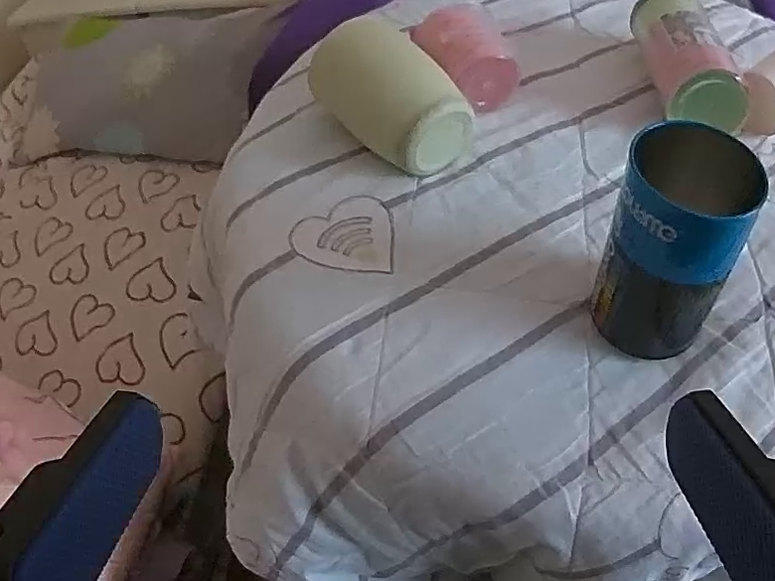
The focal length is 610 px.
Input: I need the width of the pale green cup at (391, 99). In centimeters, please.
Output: The pale green cup at (391, 99): about 7.4 cm.
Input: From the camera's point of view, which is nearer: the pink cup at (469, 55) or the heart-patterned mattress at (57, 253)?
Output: Pretty sure it's the pink cup.
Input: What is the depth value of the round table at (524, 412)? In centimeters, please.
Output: Looks like 28.7 cm.
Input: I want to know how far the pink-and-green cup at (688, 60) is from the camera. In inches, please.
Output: Close to 15.4 in.
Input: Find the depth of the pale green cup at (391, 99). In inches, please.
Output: Close to 15.0 in.
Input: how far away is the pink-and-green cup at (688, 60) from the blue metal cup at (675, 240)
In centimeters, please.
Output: They're about 21.3 cm apart.
